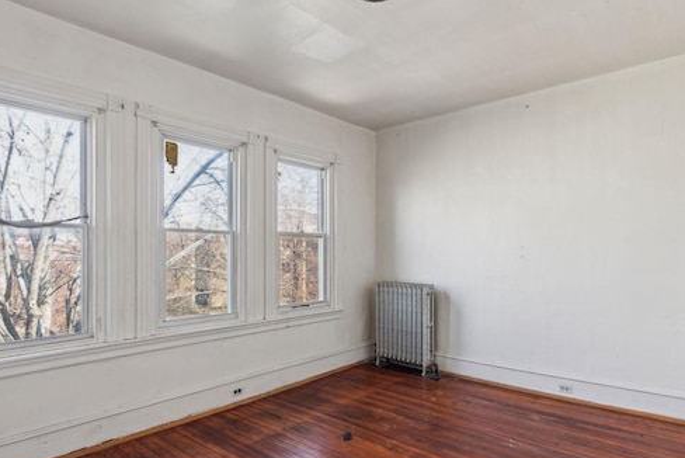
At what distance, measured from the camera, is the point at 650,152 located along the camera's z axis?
3.11m

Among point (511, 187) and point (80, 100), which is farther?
point (511, 187)

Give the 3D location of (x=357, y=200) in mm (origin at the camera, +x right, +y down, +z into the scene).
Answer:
(188, -326, 4881)

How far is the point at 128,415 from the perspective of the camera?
9.79ft

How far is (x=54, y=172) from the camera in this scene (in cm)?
288

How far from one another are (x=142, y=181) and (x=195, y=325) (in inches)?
46.7

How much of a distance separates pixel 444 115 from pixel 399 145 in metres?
0.64

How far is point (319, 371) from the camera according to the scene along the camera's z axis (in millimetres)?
4333

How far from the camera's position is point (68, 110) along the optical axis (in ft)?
9.52

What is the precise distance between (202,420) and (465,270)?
2773 mm

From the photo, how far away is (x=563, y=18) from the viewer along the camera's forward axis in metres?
2.60

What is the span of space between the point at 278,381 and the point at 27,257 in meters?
2.21

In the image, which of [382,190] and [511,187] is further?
[382,190]

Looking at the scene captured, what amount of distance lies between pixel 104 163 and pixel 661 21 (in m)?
3.80

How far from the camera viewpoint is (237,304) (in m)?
3.72

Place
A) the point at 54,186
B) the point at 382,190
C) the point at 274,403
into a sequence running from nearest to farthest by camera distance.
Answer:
the point at 54,186 → the point at 274,403 → the point at 382,190

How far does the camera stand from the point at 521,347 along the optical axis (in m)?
3.74

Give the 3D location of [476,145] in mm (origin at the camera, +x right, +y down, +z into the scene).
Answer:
(1380, -845, 4188)

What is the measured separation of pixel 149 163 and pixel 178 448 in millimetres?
2025

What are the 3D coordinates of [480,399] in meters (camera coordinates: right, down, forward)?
(1.24, 1.52, 3.51)

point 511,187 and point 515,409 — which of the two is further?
point 511,187

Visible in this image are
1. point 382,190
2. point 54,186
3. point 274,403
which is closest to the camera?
point 54,186

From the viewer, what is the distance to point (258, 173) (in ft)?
12.8
